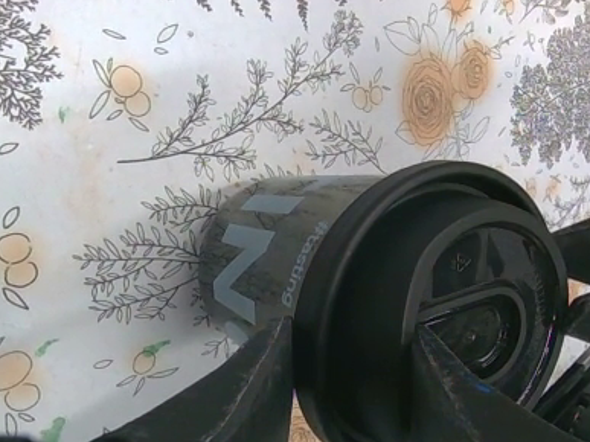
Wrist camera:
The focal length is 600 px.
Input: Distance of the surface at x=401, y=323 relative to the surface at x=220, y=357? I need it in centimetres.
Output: 12.1 centimetres
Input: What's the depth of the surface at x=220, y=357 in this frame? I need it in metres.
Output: 0.232 metres
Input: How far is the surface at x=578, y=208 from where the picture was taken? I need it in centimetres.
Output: 42.0 centimetres
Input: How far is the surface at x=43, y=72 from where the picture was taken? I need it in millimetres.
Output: 182 millimetres
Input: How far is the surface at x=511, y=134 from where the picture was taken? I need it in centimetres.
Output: 34.8 centimetres
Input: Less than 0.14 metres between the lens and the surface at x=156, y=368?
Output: Nope
